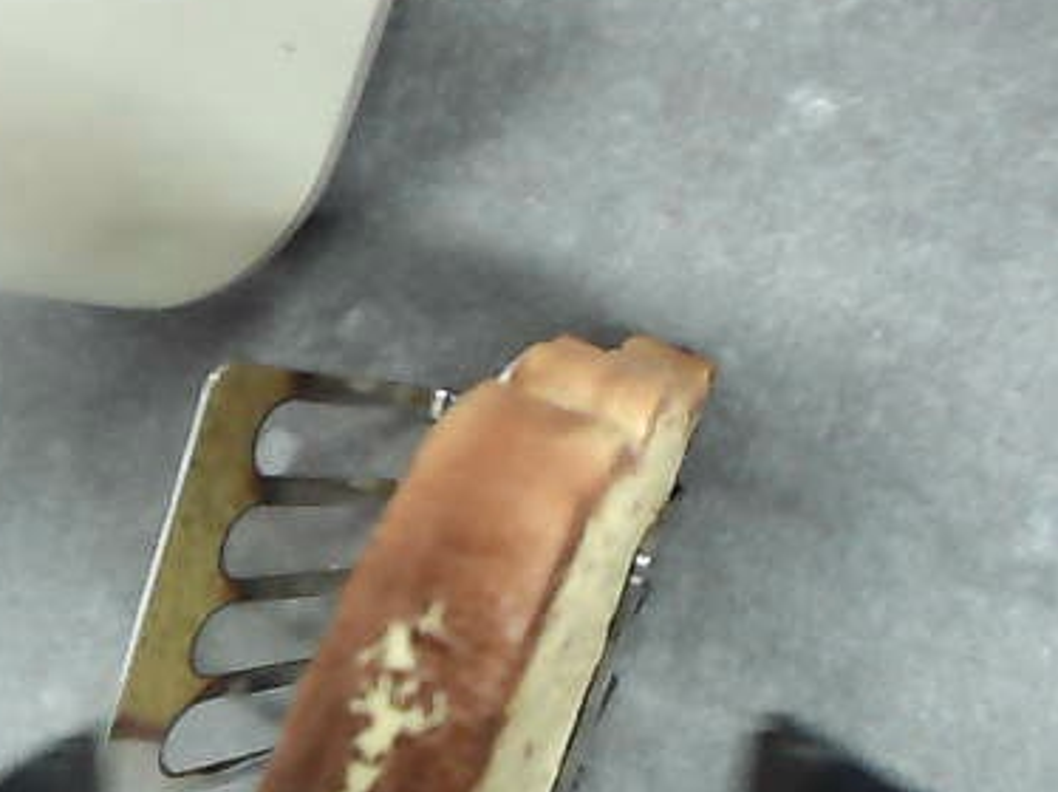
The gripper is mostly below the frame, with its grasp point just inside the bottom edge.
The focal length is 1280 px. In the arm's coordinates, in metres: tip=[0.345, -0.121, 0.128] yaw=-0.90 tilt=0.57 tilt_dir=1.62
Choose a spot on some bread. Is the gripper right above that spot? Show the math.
Bread: at (414, 770)
Going straight down, the gripper lands at: (430, 761)
Gap right in the picture ~ 0.012 m
Gap up in the picture ~ 0.006 m
Picture right, in the arm's axes = (cos(yaw), sin(yaw)) = (cos(-0.90), sin(-0.90)) = (0.622, -0.783)
Picture up, in the arm's axes = (-sin(yaw), cos(yaw)) = (0.783, 0.622)
Move = gap right * picture right + gap up * picture up = 0.012 * (0.622, -0.783) + 0.006 * (0.783, 0.622) = (0.012, -0.006) m
Goal = tip + move = (0.345, -0.121) + (0.012, -0.006) = (0.357, -0.127) m
Distance to move = sqrt(0.012**2 + (-0.006)**2) = 0.013 m
Lined up (within 0.02 m)? 0.013 < 0.02, so yes
